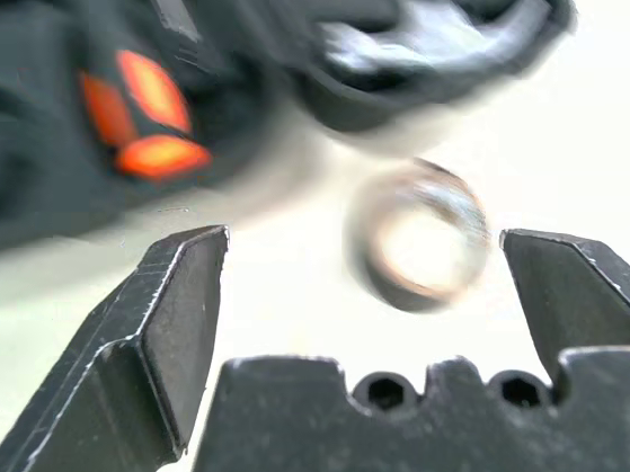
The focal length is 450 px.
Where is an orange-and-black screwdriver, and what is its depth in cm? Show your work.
Pixel: (134, 100)
Edge pixels: (83, 88), (154, 52)
Apparent size = √((154 − 83)² + (88 − 52)²) = 80 px
True size ≈ 2.7 cm
Depth = focal length × true size / apparent size = 450 × 2.7 / 80 = 15.2 cm
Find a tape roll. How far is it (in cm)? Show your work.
Pixel: (425, 185)
Edge pixels: (375, 183), (463, 289)
Apparent size = √((463 − 375)² + (289 − 183)²) = 138 px
True size ≈ 5.3 cm
Depth = focal length × true size / apparent size = 450 × 5.3 / 138 = 17.3 cm
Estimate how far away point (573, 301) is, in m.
0.077
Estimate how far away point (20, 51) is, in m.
0.150
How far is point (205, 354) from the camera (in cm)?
8.2
